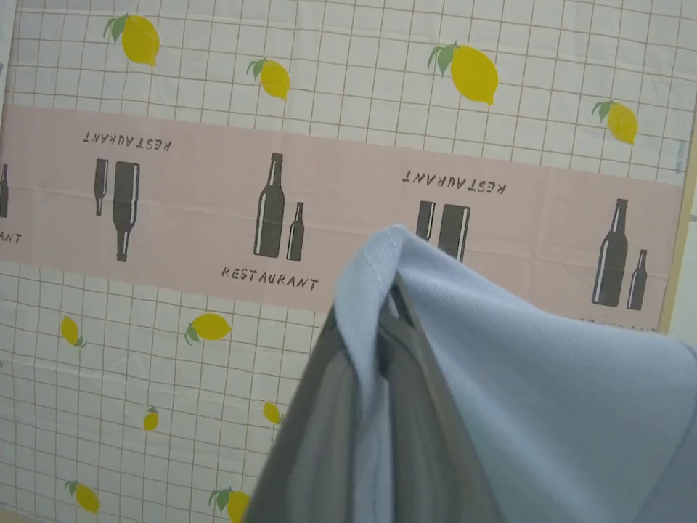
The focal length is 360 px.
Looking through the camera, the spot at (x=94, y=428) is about 70 cm away.
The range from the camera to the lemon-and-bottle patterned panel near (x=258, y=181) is 62 cm.
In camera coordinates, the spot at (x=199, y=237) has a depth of 64 cm.
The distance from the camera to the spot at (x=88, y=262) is 66 cm.
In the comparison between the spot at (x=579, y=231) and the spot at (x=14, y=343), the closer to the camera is the spot at (x=579, y=231).
